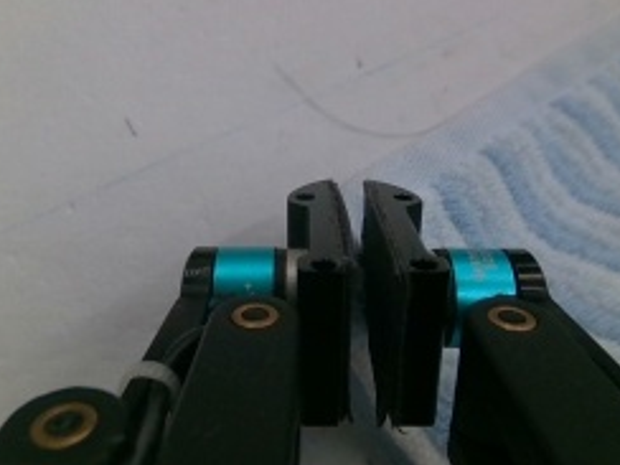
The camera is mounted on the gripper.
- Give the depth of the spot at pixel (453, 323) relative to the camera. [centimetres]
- about 8.1 centimetres
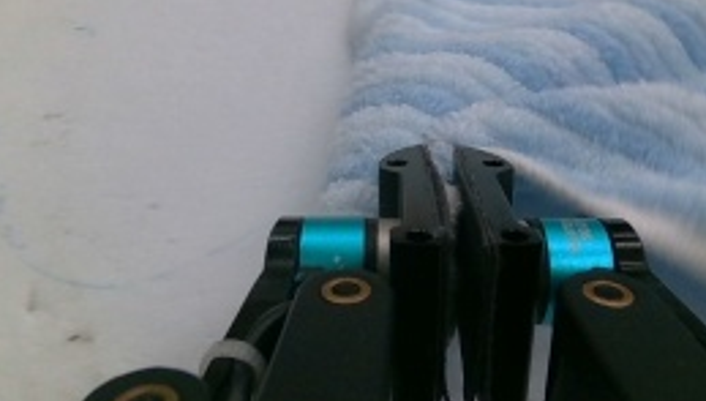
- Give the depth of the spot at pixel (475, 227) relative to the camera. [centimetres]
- about 8.3 centimetres
